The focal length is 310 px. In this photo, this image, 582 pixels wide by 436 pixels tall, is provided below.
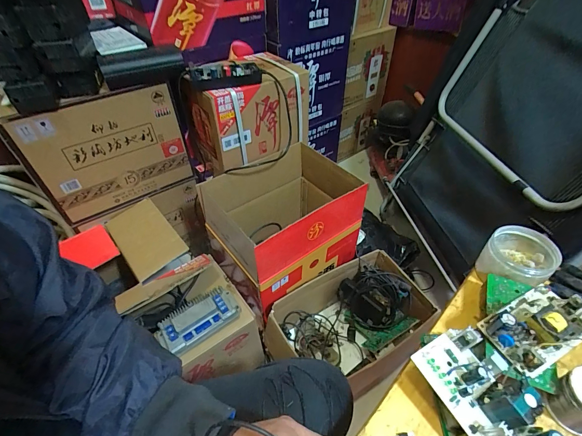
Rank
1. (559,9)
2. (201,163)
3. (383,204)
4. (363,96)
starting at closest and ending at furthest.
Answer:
1. (559,9)
2. (201,163)
3. (383,204)
4. (363,96)

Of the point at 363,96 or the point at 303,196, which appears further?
the point at 363,96

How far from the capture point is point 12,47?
599 mm

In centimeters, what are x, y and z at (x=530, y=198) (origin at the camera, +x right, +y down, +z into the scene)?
(49.1, -3.9, 62.3)

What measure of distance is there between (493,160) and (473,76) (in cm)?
27.7

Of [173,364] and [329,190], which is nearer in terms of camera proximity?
[173,364]

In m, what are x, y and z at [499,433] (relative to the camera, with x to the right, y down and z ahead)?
(0.185, 0.192, 0.267)

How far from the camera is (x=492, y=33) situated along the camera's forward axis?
0.79 metres

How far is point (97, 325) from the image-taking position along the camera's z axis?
1.055 feet

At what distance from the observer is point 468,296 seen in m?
0.43

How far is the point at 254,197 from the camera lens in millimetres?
988

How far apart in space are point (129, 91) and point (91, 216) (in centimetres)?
35.8

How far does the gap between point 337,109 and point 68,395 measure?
1.22 meters

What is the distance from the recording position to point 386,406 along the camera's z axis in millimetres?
334

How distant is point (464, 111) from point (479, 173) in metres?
0.22

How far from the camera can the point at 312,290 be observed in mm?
850

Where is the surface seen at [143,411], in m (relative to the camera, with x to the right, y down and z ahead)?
(-0.135, 0.177, 0.281)

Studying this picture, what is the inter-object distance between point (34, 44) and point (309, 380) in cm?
79.9

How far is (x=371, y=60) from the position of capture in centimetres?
130.8

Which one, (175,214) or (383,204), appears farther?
(383,204)

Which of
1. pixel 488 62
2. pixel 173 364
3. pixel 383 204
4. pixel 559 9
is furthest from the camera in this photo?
pixel 383 204

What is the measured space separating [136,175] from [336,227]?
58.5 centimetres

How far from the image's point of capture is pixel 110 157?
32.45 inches
